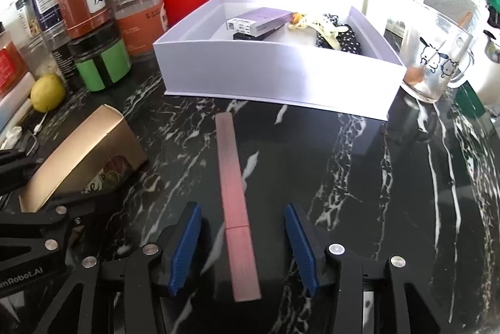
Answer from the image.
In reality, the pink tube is 1.4 centimetres wide.
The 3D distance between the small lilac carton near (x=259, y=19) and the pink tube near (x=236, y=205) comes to 22.4 centimetres.
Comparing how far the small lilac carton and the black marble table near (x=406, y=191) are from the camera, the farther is the small lilac carton.
